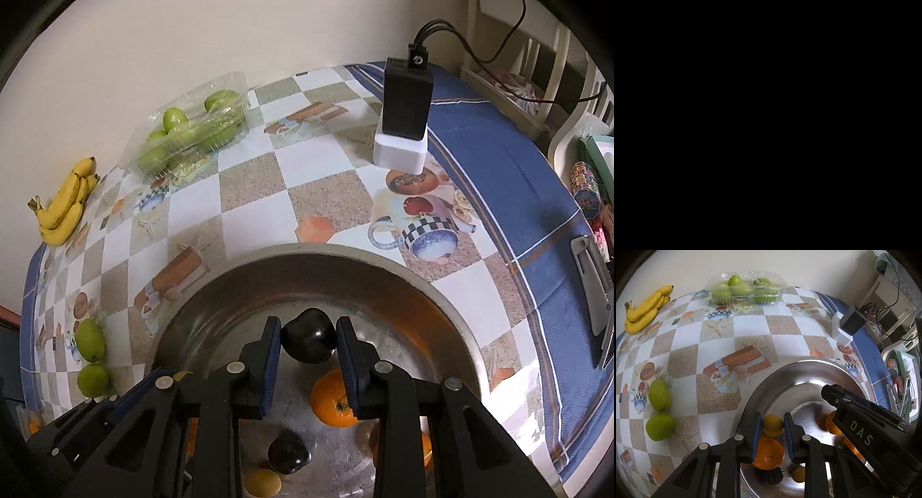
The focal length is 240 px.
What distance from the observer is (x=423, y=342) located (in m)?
0.132

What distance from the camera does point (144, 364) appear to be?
171 mm

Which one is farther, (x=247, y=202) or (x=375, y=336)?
(x=247, y=202)

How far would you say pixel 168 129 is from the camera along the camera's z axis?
265 mm

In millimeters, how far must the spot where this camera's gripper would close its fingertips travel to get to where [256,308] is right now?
53

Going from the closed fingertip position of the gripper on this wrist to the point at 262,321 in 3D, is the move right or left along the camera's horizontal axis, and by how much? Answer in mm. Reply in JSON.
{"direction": "left", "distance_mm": 32}

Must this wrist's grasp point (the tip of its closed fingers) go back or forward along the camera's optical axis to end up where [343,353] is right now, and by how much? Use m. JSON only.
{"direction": "back", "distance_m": 0.032}

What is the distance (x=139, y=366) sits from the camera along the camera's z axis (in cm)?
17.2

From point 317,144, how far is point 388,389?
0.764 ft

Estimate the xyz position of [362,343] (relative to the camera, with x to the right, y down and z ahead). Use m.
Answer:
(0.025, 0.035, 0.097)

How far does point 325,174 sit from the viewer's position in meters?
0.209

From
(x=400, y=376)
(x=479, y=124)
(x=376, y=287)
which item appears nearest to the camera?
(x=400, y=376)

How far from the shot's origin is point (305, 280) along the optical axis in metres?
0.159

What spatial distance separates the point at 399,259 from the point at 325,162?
119 mm

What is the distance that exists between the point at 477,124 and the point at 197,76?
16.69 inches

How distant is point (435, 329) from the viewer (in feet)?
0.407

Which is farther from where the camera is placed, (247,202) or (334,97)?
(334,97)

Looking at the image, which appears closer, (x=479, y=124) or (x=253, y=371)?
(x=253, y=371)

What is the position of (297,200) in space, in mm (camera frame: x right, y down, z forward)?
(-8, -56, 203)

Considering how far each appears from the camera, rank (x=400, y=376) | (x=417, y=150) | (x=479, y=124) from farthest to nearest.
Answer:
(x=479, y=124)
(x=417, y=150)
(x=400, y=376)

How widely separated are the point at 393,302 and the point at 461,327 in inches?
1.85

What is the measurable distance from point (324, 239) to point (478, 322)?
13.7cm

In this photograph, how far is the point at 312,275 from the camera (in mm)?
156

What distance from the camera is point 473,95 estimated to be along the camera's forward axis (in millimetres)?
236

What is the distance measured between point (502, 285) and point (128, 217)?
1.388ft

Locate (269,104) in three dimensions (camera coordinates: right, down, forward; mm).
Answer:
(-52, -227, 279)

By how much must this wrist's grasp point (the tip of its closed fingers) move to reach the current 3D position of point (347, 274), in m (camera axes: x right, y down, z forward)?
(0.025, -0.029, 0.019)
